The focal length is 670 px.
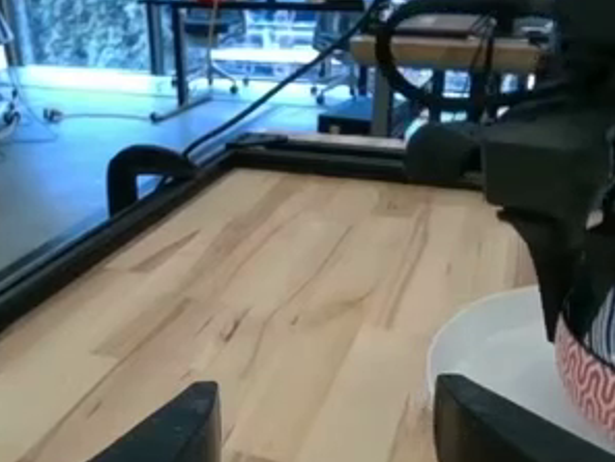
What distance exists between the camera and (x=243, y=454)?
1.076ft

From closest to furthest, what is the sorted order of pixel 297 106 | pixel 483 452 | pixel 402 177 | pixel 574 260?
pixel 483 452, pixel 574 260, pixel 402 177, pixel 297 106

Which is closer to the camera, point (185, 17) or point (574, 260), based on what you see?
point (574, 260)

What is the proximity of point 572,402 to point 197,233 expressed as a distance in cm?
35.1

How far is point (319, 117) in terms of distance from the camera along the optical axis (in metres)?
2.865

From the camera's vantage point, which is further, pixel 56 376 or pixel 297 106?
pixel 297 106

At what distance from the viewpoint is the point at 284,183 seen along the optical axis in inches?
29.37

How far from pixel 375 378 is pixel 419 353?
0.136ft

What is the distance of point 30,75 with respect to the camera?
5.105 metres

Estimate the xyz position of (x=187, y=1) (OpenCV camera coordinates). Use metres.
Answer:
(-0.762, -1.434, 4.302)

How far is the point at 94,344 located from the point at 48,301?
0.077m

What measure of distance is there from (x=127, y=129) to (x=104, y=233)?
12.641ft

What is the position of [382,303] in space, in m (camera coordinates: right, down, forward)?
(0.053, 0.053, 0.487)

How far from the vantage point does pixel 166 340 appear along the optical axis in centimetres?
43.1

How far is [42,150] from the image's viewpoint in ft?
12.648

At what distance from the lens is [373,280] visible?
0.521 m

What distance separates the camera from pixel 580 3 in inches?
10.05

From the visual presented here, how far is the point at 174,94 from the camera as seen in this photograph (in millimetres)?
4972

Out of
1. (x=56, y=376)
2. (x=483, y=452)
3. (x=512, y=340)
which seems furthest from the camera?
(x=512, y=340)

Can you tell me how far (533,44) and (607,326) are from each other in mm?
1790

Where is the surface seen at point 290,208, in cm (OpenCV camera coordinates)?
(-1.8, -2.1, 66.8)

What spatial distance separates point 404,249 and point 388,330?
0.140 meters

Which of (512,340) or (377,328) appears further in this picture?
(377,328)
